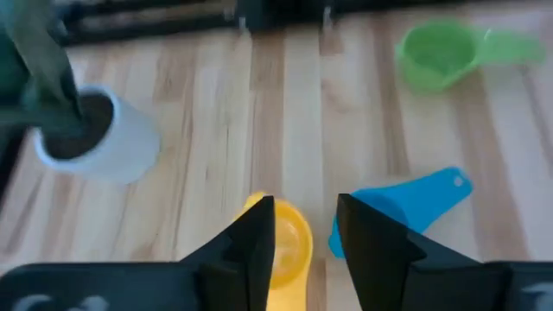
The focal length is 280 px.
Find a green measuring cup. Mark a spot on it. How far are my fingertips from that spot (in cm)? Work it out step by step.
Where the fingertips would meet: at (305, 207), depth ≈ 11.0 cm
Green measuring cup: at (444, 47), depth ≈ 32.0 cm
Ahead = object depth - fingertip depth = 32.0 - 11.0 = 21.0 cm
Right of the fingertips ≈ 18.1 cm
Down from the fingertips ≈ -14.7 cm
Distance = √(ahead² + right² + down²) = √(21.0² + 18.1² + (-14.7)²) = 31.4 cm
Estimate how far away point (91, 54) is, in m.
0.417
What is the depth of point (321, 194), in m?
0.290
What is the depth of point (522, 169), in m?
0.266
